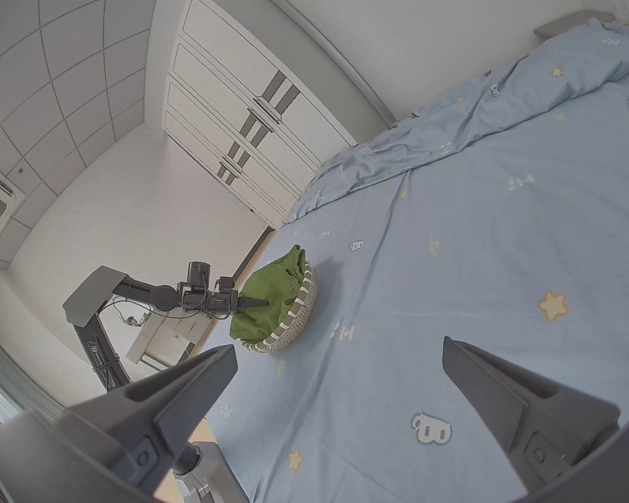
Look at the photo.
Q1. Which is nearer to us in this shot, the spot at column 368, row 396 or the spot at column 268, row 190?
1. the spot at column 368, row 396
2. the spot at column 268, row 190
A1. 1

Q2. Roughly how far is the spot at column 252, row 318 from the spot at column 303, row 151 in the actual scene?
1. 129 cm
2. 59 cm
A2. 1

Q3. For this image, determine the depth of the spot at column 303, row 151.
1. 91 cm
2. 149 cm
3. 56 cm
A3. 2

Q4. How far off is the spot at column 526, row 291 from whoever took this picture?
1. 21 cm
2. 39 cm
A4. 1

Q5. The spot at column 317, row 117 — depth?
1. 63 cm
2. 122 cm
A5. 2

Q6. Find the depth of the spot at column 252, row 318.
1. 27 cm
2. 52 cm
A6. 2

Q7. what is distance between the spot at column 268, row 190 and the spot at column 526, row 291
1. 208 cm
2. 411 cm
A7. 1

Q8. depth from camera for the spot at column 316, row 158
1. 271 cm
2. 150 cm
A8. 2

